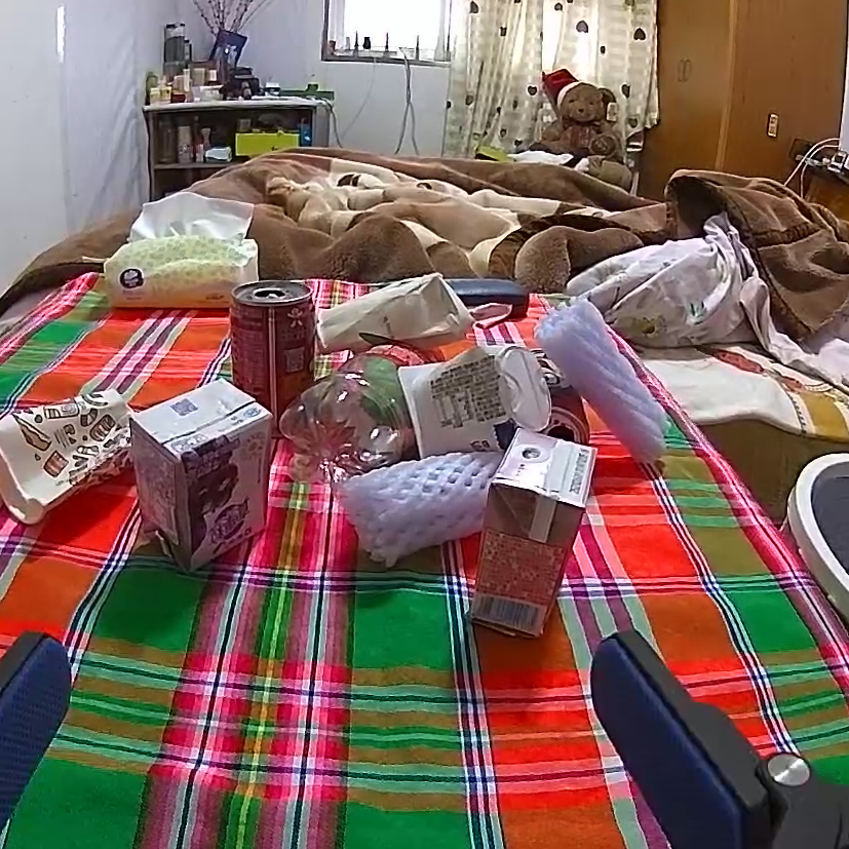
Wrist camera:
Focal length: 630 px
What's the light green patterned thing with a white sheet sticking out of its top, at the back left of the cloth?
It's a soft pack of tissues.
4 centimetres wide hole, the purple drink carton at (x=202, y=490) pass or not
No.
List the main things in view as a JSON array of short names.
["drink cartons", "drink cans", "paper cups", "clear plastic bottle", "foam mesh sleeves", "tissue pack", "plaid cloth", "brown blanket", "teddy bear", "curtain", "wooden cabinet", "shelf", "gripper fingers"]
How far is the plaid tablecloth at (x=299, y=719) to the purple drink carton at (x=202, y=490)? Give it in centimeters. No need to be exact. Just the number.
10
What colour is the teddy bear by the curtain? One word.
Brown
